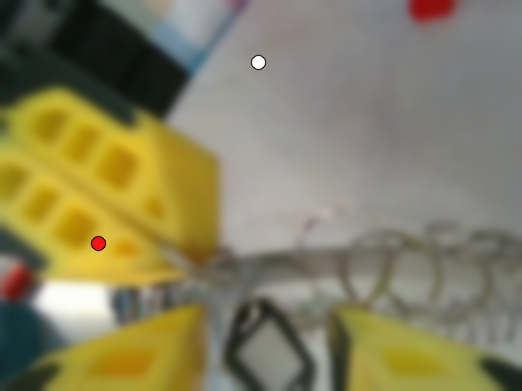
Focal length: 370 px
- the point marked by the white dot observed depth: 0.483 m
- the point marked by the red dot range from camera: 0.090 m
